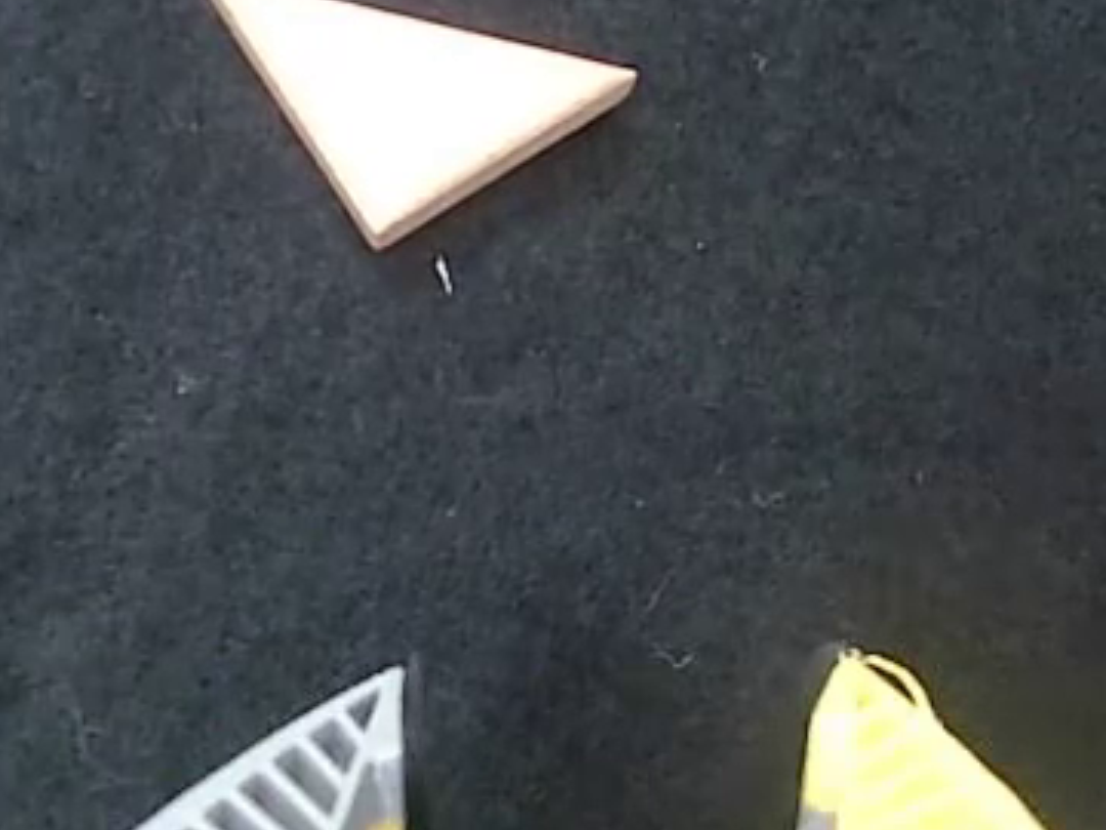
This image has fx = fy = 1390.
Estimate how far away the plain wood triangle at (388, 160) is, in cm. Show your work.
Physical size ≈ 2.6 cm
Edge pixels: (369, 243), (421, 18)
Size in the image = √((421 − 369)² + (243 − 18)²) = 231 px
Depth = focal length × physical size ÷ size in the image = 1390 × 2.6 ÷ 231 = 15.6 cm
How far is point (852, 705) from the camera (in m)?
0.128
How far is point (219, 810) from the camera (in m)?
0.109
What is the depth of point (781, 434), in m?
0.162
